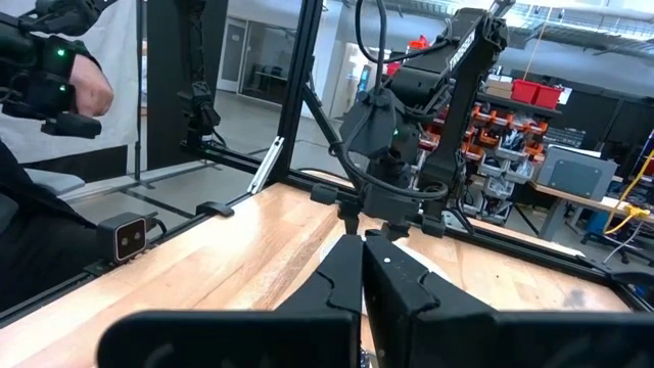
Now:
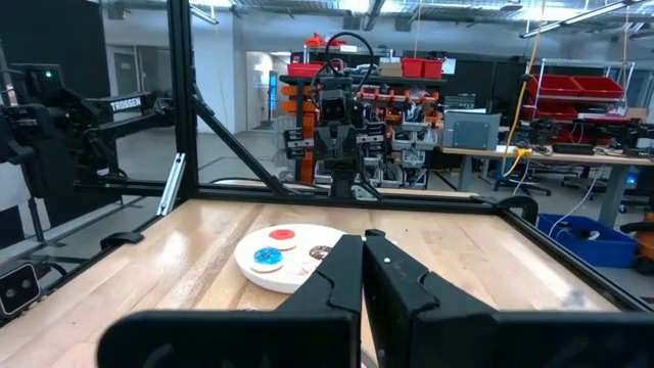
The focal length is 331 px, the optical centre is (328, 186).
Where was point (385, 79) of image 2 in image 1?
[490, 98]
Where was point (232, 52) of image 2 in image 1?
[333, 41]
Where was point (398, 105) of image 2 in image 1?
[496, 128]
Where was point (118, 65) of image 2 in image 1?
[229, 36]
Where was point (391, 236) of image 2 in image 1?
[480, 279]
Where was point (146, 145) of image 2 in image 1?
[237, 114]
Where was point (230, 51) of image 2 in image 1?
[332, 39]
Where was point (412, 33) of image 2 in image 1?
[526, 51]
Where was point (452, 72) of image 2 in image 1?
[564, 102]
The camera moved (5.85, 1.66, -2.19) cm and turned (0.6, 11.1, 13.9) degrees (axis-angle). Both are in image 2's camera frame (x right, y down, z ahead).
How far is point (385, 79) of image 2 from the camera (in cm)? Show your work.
Same point in image 1: (490, 98)
Lens distortion: small
Without the rotation = (490, 98) rotated by (-0.6, -11.1, -13.9) degrees = (394, 81)
Parallax in x = 394 - 385 = 9 px, too small to triangulate
Estimated depth: about 216.5 cm
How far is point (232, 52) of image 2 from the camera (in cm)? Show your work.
Same point in image 1: (333, 41)
Lens distortion: small
Without the rotation = (333, 41) rotated by (-0.6, -11.1, -13.9) degrees = (233, 52)
Parallax in x = 233 - 232 = 1 px, too small to triangulate
Estimated depth: about 482.4 cm
